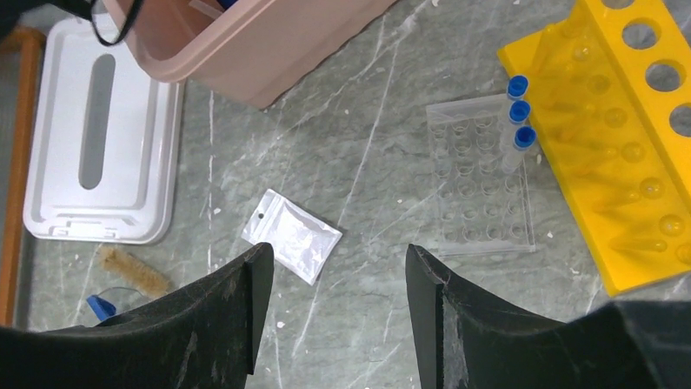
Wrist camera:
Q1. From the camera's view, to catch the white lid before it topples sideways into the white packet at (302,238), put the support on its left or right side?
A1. right

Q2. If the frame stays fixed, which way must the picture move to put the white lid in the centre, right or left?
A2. right

